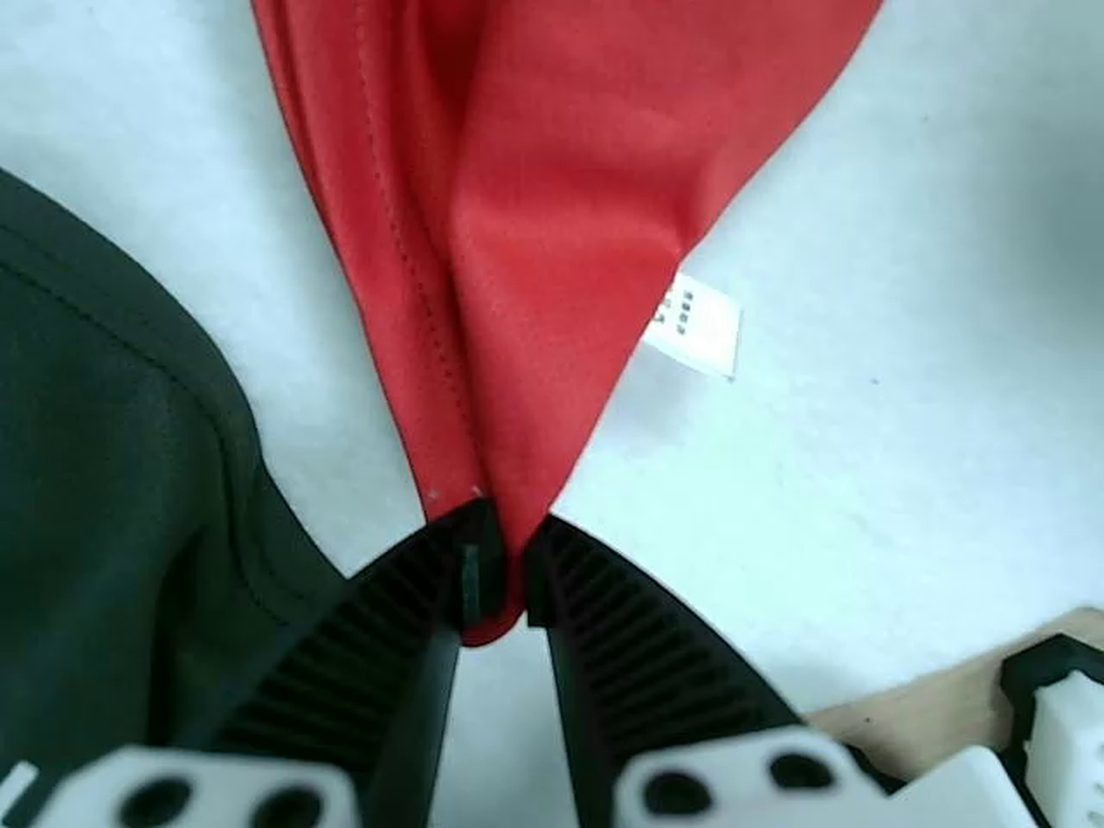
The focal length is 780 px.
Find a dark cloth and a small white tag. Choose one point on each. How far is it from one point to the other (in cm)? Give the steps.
Dark cloth: at (104, 520), depth ≈ 12.3 cm
Small white tag: at (699, 326), depth ≈ 14.1 cm
Difference across the image ≈ 10.2 cm
Depth difference = 14.1 - 12.3 = 1.8 cm
Straight-line distance = sqrt(difference across the image^2 + depth difference^2) = sqrt(10.2^2 + 1.8^2) = 10.4 cm
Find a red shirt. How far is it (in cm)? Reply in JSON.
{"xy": [552, 173], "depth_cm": 12.2}
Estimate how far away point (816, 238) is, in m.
0.13
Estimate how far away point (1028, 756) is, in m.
0.17
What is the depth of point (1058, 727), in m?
0.16
